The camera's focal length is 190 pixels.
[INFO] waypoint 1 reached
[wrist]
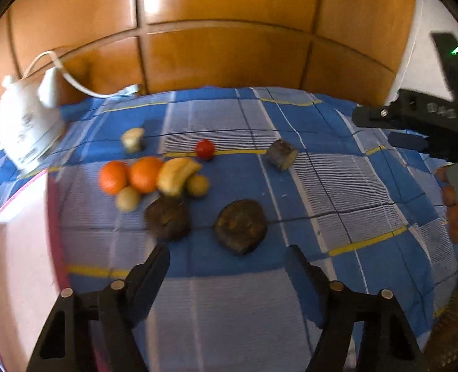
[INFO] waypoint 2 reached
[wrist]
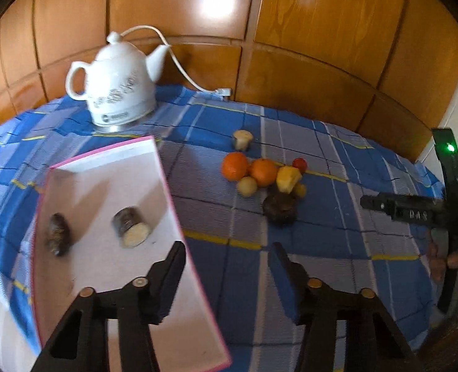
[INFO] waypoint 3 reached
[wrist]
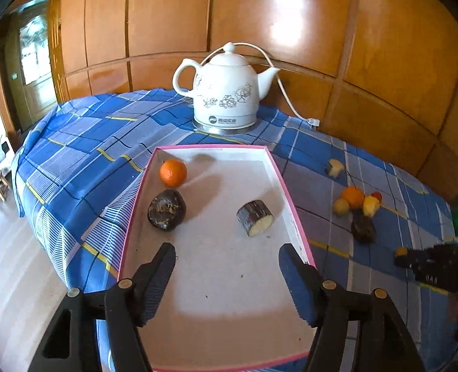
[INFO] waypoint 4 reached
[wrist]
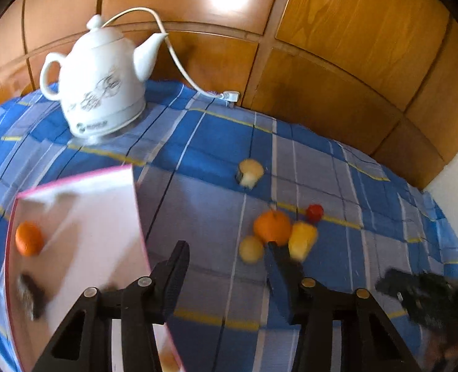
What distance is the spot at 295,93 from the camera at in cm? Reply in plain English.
About 35.4cm.

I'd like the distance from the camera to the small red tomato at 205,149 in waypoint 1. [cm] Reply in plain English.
It's roughly 22.9cm from the lens.

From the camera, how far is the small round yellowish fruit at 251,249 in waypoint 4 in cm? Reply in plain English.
Its depth is about 18.0cm.

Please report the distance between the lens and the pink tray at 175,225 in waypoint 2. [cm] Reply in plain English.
Approximately 17.7cm.

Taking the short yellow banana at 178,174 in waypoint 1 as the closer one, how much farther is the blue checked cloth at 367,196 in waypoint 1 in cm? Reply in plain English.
The blue checked cloth at 367,196 in waypoint 1 sits 4.2cm further back.

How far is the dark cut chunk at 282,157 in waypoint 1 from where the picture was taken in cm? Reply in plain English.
Approximately 22.0cm.

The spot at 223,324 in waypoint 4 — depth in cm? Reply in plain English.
14.4cm or so.

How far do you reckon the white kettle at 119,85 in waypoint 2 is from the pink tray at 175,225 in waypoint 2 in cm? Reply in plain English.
approx 27.1cm

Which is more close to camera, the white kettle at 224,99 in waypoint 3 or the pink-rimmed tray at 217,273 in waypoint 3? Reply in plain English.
The pink-rimmed tray is closest.

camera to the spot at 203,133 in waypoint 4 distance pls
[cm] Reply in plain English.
Its depth is about 29.3cm.

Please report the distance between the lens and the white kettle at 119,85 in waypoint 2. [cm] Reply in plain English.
Close to 25.9cm.

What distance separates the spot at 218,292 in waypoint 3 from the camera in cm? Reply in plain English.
The spot at 218,292 in waypoint 3 sits about 16.5cm away.

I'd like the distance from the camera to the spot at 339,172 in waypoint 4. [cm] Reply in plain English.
That's 32.5cm.

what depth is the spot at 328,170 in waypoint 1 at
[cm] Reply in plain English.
Approximately 24.8cm.

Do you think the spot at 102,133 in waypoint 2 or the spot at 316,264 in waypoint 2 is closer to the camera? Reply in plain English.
I'd say the spot at 316,264 in waypoint 2.

